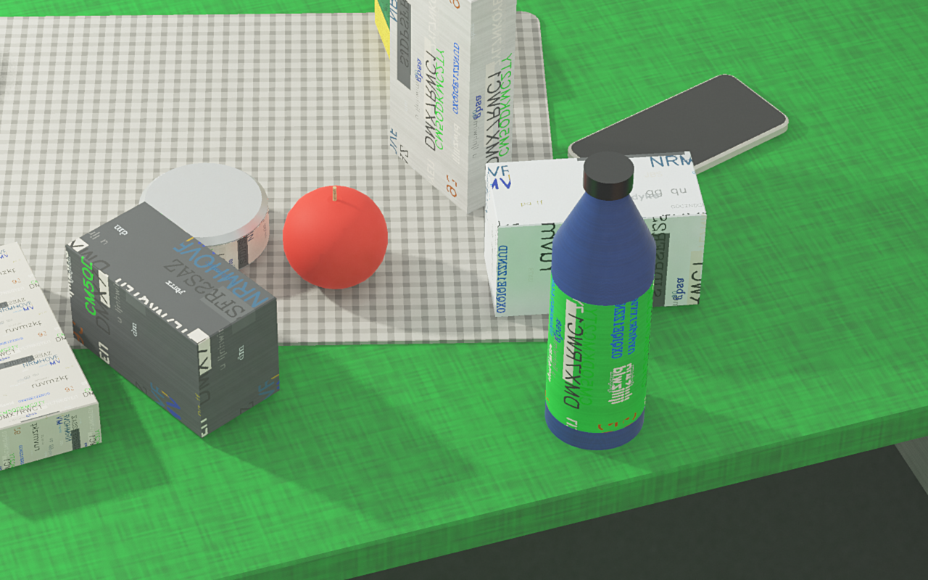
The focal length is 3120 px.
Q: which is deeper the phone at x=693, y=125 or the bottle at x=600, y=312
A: the phone
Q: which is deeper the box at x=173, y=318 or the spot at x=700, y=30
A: the spot at x=700, y=30
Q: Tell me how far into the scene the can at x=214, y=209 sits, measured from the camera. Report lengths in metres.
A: approx. 2.04 m
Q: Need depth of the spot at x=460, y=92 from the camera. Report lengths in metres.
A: approx. 2.04 m
